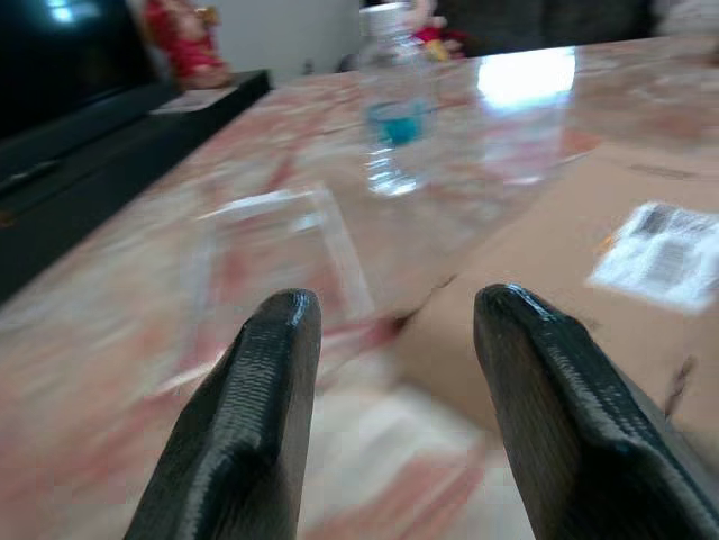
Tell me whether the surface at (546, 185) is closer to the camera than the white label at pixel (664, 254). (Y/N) N
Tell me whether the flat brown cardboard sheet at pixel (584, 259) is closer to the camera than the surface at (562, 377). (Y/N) N
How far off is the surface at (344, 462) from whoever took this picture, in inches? 7.2 in
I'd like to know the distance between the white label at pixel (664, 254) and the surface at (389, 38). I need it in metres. 0.226 m
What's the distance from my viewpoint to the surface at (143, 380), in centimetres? 24.1 cm
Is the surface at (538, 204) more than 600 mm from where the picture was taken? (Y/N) N
